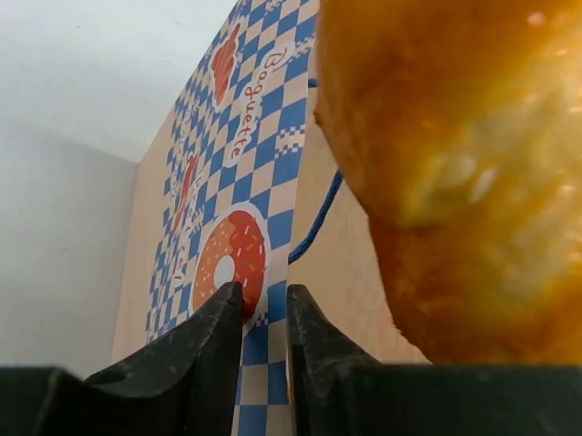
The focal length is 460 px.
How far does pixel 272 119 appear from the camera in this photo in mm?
174

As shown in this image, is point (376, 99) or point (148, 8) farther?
point (148, 8)

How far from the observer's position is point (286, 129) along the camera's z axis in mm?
164

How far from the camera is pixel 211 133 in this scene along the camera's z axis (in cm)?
22.9

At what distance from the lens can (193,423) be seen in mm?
72

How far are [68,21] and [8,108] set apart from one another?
0.387ft

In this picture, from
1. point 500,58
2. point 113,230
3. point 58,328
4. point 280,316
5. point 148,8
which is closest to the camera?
point 500,58

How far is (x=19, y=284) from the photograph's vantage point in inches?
13.57

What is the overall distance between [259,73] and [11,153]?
286mm

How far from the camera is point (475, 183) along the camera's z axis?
0.207 feet

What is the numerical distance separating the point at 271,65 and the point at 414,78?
13.6 centimetres

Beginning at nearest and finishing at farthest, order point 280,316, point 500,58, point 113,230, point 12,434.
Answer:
point 12,434, point 500,58, point 280,316, point 113,230

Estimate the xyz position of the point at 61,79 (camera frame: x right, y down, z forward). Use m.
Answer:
(-0.212, -0.128, 0.426)

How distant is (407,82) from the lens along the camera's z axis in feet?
0.205

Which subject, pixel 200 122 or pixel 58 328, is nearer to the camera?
pixel 200 122

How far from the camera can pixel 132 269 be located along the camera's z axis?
342 millimetres

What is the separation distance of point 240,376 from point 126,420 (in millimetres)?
104

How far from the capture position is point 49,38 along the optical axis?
0.437m

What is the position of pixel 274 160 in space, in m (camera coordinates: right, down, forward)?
(-0.006, -0.020, 0.165)

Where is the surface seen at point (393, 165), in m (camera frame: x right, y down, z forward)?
(0.014, -0.007, 0.065)

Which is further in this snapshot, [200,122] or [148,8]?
[148,8]

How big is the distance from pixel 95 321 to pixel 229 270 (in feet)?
0.780

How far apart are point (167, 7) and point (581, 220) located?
54.1cm
